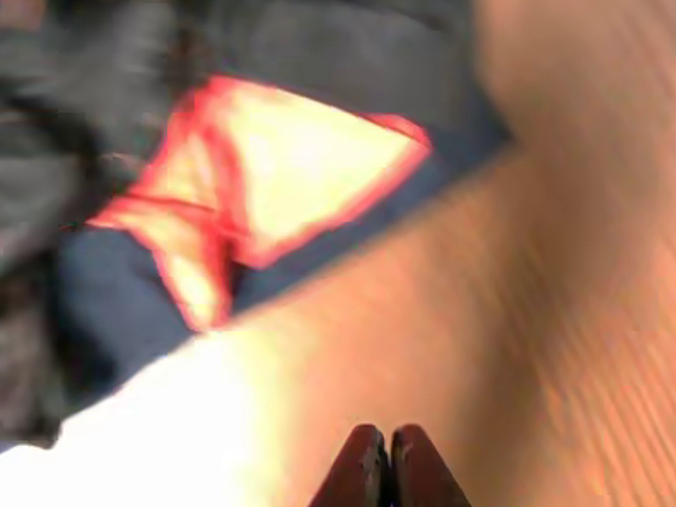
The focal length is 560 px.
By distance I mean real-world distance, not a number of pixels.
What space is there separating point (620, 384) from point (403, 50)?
0.905 ft

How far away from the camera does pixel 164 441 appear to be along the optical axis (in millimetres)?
342

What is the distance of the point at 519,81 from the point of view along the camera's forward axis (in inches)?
15.11

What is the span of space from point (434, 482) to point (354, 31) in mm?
312

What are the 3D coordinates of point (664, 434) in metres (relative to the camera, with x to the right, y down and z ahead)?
(0.239, 0.132, 0.381)

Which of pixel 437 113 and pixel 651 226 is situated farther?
pixel 651 226

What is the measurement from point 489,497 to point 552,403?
77 millimetres

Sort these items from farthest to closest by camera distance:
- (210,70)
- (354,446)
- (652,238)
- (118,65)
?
(652,238), (210,70), (118,65), (354,446)

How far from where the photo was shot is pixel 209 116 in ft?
1.04

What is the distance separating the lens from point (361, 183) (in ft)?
1.06

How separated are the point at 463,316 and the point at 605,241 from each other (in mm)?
121

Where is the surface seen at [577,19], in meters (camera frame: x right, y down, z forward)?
(0.177, -0.172, 0.392)

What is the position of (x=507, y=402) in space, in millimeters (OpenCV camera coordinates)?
(116, 102, 369)

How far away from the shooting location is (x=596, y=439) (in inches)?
14.77

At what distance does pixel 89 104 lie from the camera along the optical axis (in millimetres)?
303

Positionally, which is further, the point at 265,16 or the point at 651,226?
the point at 651,226

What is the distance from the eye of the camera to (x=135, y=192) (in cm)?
30.1

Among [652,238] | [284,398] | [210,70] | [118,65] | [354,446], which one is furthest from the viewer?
[652,238]

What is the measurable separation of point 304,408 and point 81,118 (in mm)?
209

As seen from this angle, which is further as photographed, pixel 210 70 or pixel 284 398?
pixel 284 398

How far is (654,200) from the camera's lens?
0.39 meters

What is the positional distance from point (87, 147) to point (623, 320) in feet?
1.19

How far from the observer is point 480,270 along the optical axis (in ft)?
1.22
